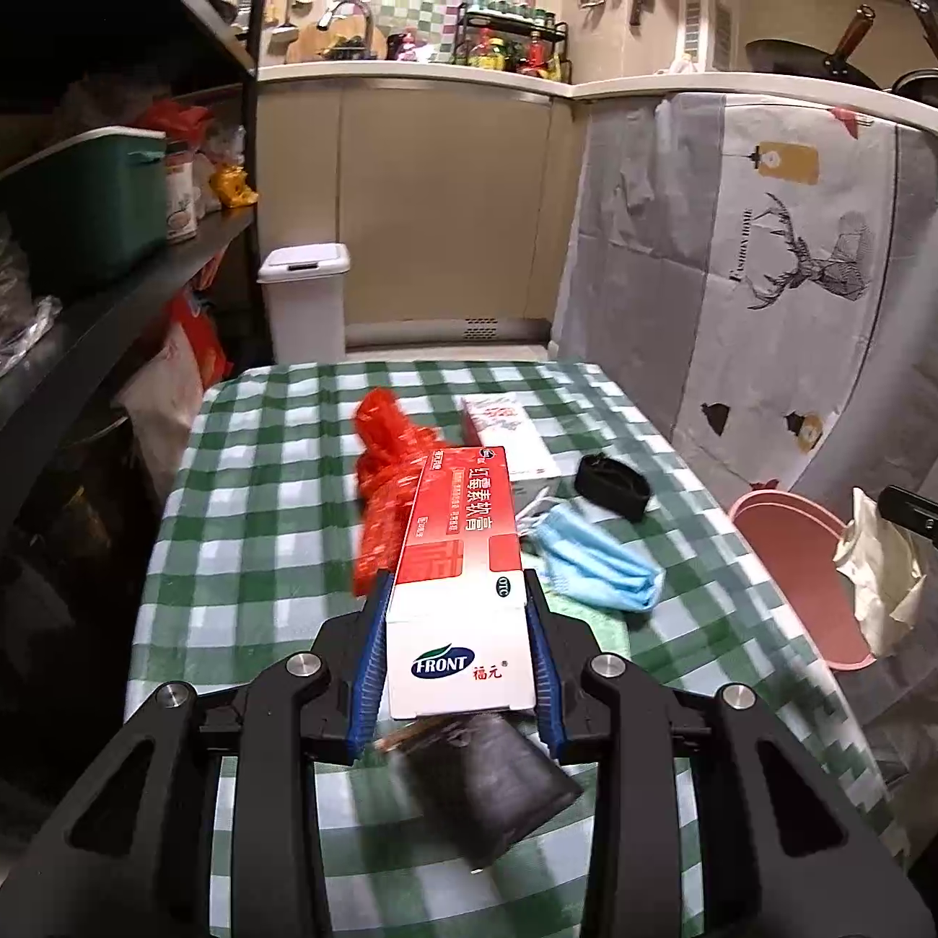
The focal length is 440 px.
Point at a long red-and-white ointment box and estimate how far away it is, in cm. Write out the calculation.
Position in the image: (462, 571)
Endpoints: (394, 586), (525, 577)
Span in the image = √((525 − 394)² + (586 − 577)²) = 131 px
Real span ≈ 3.3 cm
Distance = focal length × real span ÷ span in the image = 440 × 3.3 ÷ 131 = 11.1 cm
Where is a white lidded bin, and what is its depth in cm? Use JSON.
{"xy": [305, 304], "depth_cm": 85.4}
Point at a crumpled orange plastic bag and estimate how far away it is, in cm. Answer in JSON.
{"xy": [382, 462], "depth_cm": 29.7}
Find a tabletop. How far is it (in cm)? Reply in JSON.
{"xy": [256, 506], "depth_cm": 32.3}
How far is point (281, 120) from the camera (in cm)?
74.6
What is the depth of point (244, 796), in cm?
4.4
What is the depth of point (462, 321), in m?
1.28
